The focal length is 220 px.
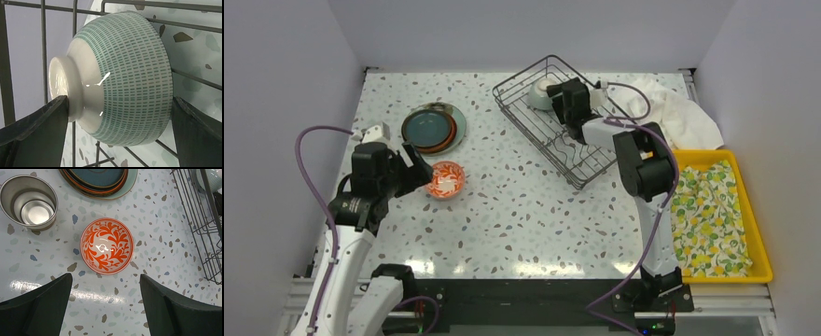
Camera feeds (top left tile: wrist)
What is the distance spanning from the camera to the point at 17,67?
0.378 meters

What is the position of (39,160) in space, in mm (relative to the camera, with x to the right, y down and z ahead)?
(-29, 31, 92)

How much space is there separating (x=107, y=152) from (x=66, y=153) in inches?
7.20

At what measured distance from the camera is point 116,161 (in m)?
0.281

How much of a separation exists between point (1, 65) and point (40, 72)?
0.226 meters

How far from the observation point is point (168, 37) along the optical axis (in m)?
0.178

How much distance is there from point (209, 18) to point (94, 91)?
9.1 centimetres

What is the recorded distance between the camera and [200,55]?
0.507 ft

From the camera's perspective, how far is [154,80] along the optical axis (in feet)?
0.424

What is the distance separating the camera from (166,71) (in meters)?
0.131

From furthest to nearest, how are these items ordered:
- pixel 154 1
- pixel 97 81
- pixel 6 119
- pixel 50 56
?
pixel 50 56, pixel 6 119, pixel 154 1, pixel 97 81

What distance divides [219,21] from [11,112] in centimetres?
19.9

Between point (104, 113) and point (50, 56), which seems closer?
point (104, 113)

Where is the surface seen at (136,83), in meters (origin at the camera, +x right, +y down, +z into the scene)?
(0.015, 0.000, 0.128)

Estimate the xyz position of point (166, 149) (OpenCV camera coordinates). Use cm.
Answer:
(5.0, 5.8, 19.7)

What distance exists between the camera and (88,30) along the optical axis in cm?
14.1

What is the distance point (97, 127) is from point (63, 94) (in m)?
0.031

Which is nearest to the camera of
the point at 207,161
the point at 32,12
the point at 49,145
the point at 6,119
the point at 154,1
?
the point at 207,161

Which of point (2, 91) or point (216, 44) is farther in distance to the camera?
point (2, 91)

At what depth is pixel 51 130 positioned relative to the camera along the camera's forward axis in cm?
10.7

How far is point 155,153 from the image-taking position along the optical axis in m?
0.213

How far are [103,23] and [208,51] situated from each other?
0.074 metres

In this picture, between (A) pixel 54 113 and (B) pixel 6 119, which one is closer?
(A) pixel 54 113
